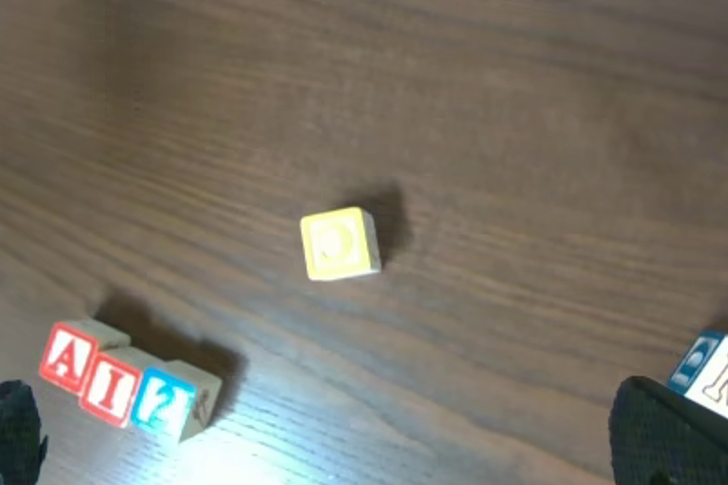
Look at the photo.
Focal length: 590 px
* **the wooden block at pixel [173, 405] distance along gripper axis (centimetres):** 15
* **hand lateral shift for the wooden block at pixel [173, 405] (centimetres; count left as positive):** +7
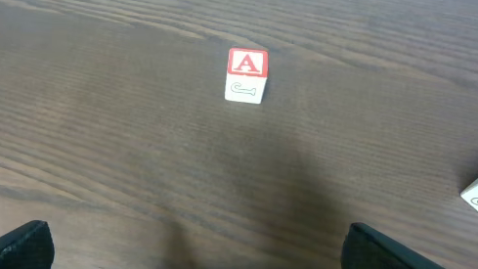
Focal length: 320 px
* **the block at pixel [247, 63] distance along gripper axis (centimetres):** 17
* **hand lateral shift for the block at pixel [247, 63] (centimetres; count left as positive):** -4
